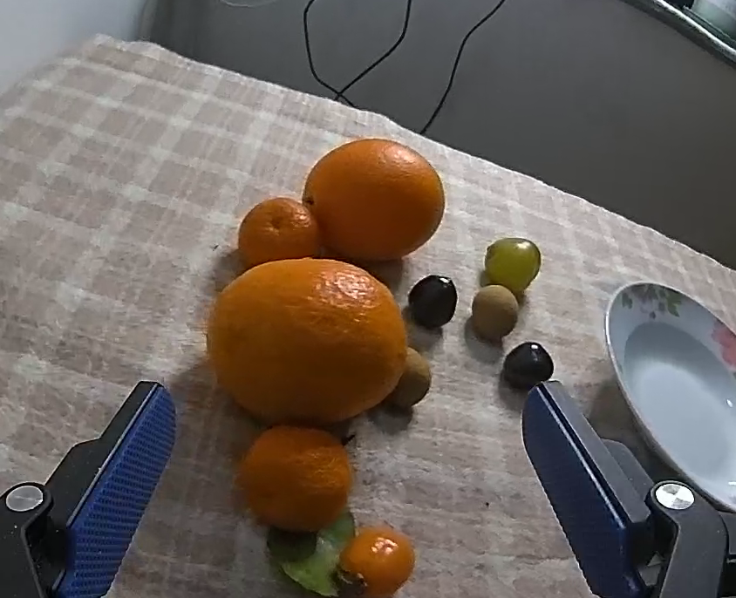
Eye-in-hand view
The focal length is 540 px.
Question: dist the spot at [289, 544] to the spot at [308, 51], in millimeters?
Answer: 588 mm

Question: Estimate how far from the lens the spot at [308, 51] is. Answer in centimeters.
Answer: 60.8 cm

